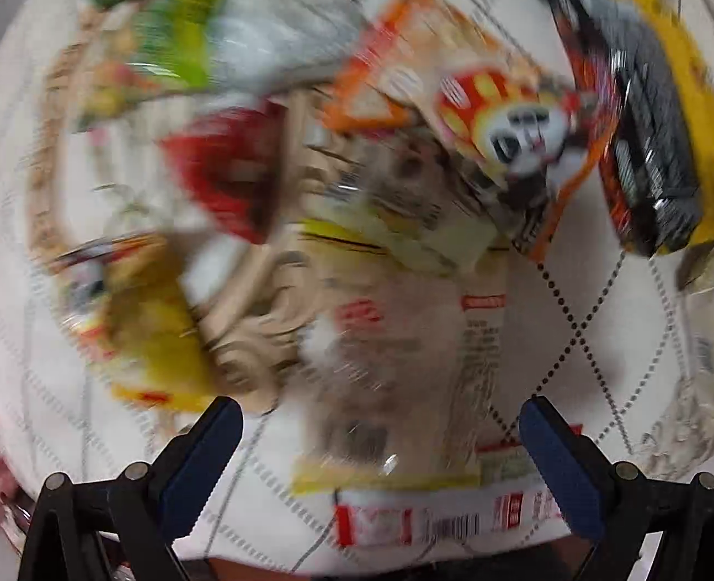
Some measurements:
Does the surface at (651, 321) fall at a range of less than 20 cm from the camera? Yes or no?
yes
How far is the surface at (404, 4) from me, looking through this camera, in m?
0.087 m
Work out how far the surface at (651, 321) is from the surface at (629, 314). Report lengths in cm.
1.9 cm
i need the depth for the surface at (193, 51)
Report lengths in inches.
3.9 in
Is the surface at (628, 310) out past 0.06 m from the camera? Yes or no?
yes
